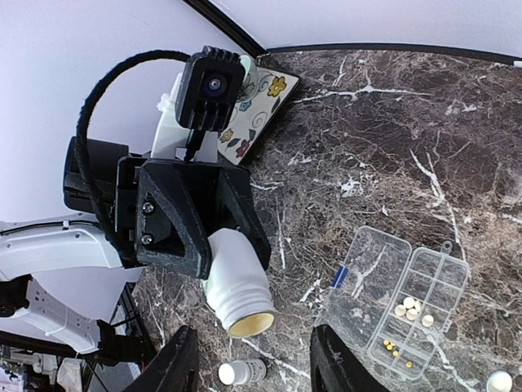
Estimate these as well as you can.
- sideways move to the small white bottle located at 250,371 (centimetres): 0.4 left
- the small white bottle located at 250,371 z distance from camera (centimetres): 31.1
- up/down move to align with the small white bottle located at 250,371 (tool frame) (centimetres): 24.8 down
